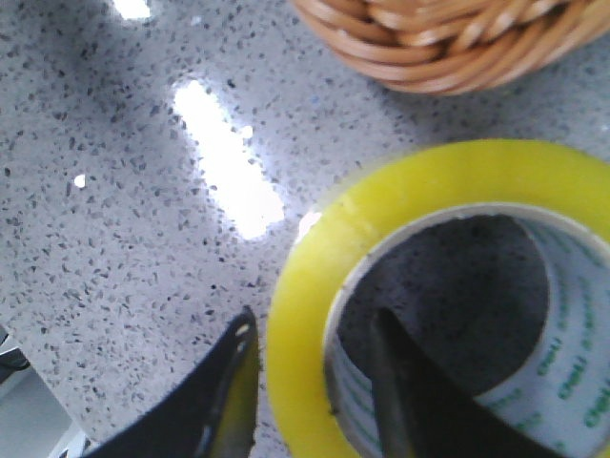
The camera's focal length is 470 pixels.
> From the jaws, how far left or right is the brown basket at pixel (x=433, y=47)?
0.9 in right
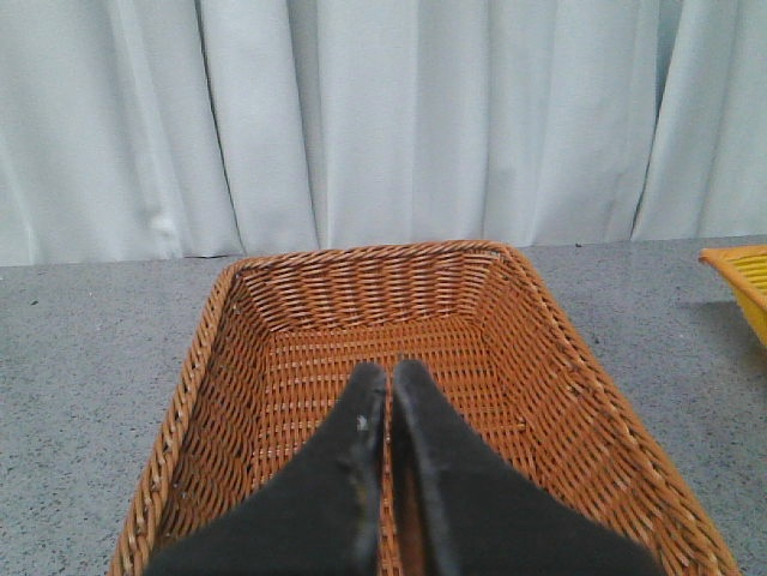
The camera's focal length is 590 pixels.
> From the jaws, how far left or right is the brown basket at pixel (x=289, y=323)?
2.9 in left
